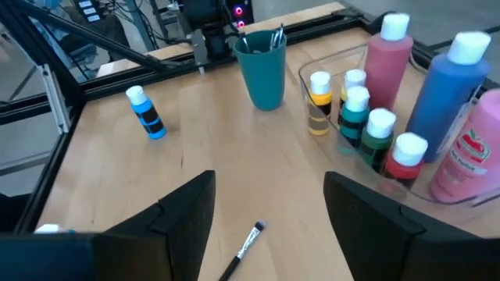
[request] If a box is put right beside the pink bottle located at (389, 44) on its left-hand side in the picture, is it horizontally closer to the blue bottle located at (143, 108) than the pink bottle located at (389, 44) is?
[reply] yes
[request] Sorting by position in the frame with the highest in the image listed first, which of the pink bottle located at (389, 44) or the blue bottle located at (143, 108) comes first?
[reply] the pink bottle
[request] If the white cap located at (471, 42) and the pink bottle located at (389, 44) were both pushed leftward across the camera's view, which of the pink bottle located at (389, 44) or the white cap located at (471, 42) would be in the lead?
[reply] the pink bottle
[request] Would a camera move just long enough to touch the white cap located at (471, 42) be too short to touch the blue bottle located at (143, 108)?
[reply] yes
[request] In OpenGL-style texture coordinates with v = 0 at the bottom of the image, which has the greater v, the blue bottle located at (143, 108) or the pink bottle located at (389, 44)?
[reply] the pink bottle
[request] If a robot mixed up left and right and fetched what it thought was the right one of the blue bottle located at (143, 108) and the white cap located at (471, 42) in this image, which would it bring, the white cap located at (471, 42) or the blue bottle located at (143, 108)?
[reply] the blue bottle
